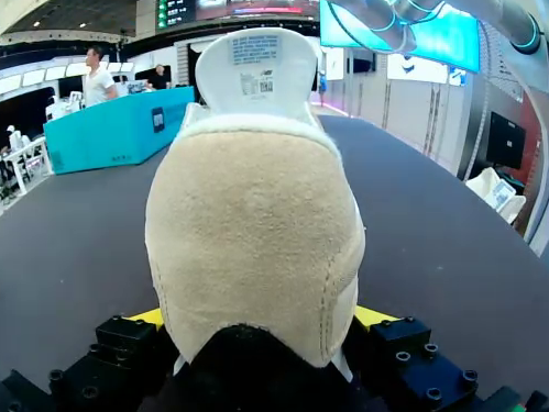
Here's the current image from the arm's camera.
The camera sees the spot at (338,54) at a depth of five hundred eleven centimetres.
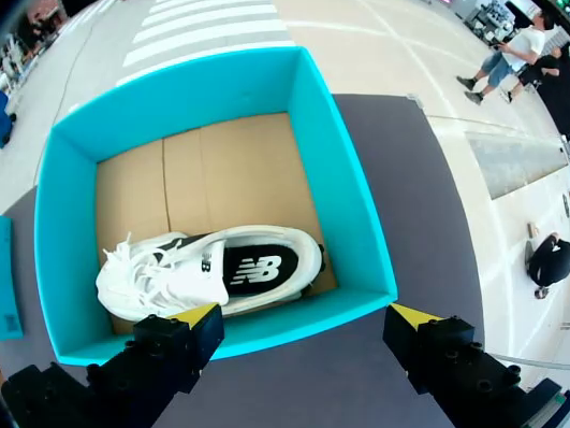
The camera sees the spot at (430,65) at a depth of one hundred sixty-eight centimetres.
